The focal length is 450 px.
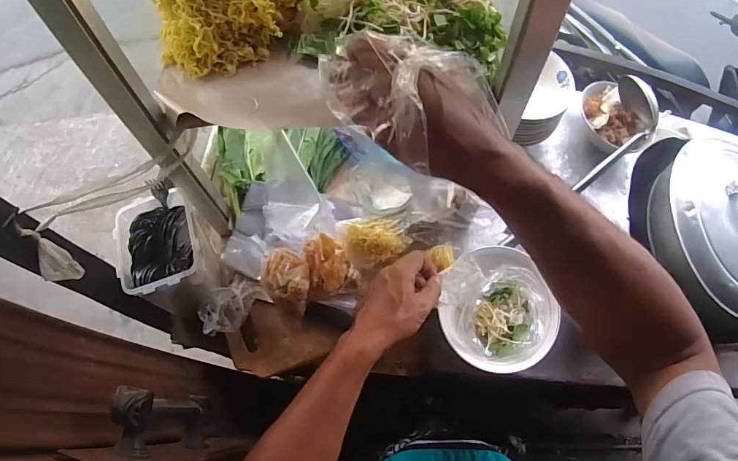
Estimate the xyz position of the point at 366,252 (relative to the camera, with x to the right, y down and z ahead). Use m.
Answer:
(-0.004, 0.030, 0.629)

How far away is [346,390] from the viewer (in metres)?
0.448

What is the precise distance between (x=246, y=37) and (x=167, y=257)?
27.5cm

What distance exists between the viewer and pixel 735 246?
0.549 metres

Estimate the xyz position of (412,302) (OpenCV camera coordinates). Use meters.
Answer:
(0.049, 0.080, 0.498)

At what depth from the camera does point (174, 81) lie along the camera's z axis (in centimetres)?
45.1

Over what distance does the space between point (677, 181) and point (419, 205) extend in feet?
1.444

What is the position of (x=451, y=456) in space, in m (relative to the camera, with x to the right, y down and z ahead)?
(0.123, 0.321, 0.578)

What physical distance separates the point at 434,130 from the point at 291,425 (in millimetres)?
318

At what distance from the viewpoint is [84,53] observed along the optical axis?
29.6cm

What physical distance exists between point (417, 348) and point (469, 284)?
0.133m

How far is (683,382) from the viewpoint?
0.246 meters

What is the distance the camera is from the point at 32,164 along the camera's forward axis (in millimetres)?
2421

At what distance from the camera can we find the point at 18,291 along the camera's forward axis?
1.655 metres

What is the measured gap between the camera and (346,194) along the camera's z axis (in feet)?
2.215

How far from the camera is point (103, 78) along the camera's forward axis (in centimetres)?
32.9
